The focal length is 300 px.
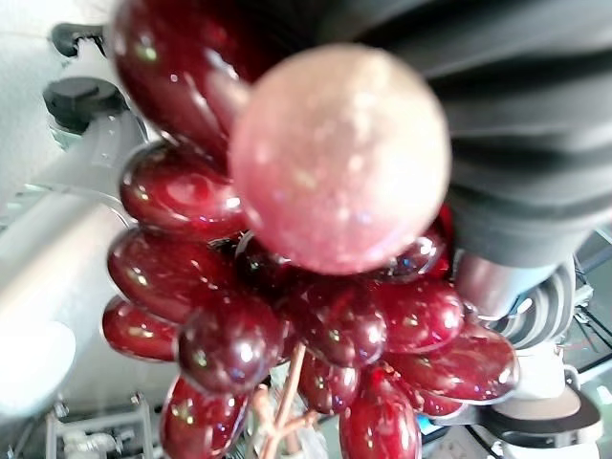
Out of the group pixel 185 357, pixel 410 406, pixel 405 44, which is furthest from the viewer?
pixel 410 406

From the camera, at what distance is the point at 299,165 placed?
6.3 cm

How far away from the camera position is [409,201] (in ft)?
0.216

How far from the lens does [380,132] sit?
5.9 centimetres

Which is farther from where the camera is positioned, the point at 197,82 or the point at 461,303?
the point at 461,303

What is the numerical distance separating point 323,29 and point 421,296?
0.215 ft

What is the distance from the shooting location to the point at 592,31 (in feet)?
0.133

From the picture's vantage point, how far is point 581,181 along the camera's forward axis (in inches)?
2.27

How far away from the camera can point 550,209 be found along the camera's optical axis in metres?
0.064

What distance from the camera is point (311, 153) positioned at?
0.062 metres

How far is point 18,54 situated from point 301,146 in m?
0.868

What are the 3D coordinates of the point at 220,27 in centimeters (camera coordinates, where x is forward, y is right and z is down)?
(6.0, -1.8, -4.4)

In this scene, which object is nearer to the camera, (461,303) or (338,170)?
(338,170)

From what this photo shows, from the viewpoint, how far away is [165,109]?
0.210 feet

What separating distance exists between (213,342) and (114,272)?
0.034 m

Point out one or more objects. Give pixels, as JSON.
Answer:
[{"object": "grapes", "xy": [316, 326]}]

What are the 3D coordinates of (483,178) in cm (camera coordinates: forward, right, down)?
(6.5, 3.7, -1.5)
